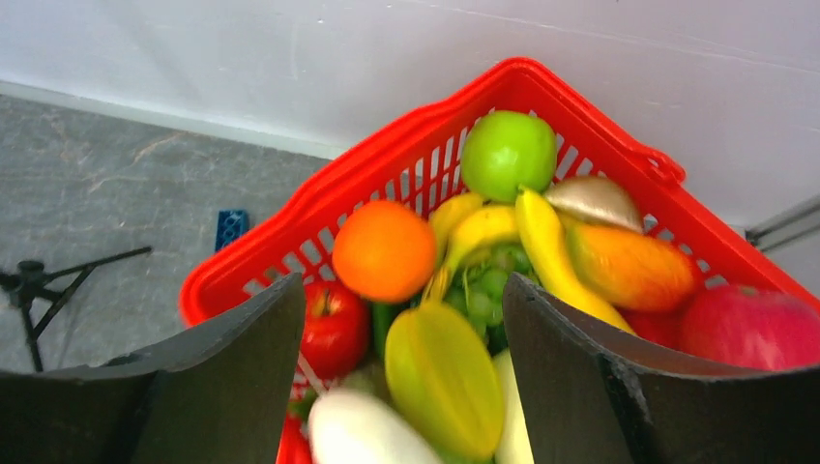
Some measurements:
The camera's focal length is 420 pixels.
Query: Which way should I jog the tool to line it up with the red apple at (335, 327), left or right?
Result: My answer: left.
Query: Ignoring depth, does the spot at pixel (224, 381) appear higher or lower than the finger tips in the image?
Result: The spot at pixel (224, 381) is lower in the image.
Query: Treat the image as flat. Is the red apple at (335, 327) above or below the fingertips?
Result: In the image, the red apple at (335, 327) is below the fingertips.
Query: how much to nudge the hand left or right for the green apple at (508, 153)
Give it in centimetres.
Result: 7.8 centimetres right, roughly.
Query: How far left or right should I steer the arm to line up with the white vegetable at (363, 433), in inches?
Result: 0.9 inches left.
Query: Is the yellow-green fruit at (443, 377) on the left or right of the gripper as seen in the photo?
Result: For the yellow-green fruit at (443, 377), it's right.
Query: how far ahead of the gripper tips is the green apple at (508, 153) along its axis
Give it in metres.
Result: 0.167 metres more.
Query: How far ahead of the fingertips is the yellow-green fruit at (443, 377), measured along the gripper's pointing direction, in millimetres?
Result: Roughly 8 millimetres ahead of the tips.
